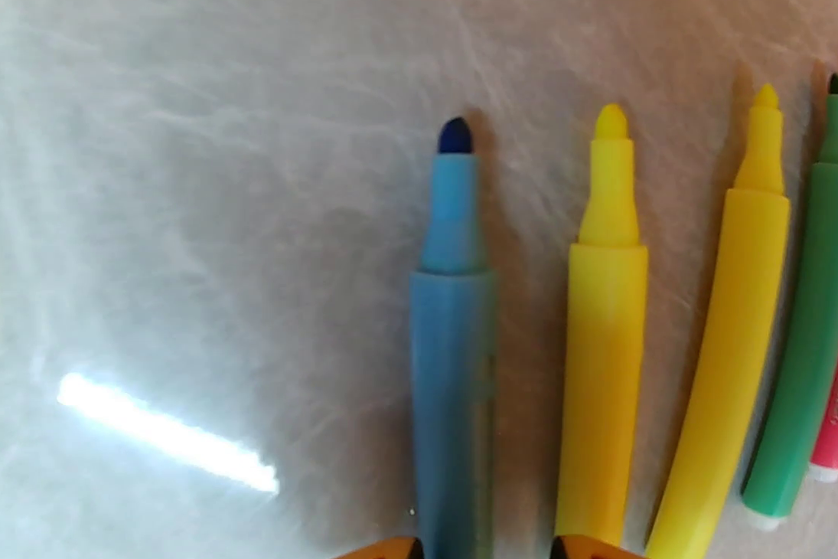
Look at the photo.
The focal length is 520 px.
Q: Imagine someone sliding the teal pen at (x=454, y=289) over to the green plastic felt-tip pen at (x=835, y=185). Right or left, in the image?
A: right
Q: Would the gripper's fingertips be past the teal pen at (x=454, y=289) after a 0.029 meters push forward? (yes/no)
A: yes
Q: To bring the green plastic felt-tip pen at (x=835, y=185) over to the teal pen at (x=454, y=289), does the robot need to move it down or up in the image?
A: down
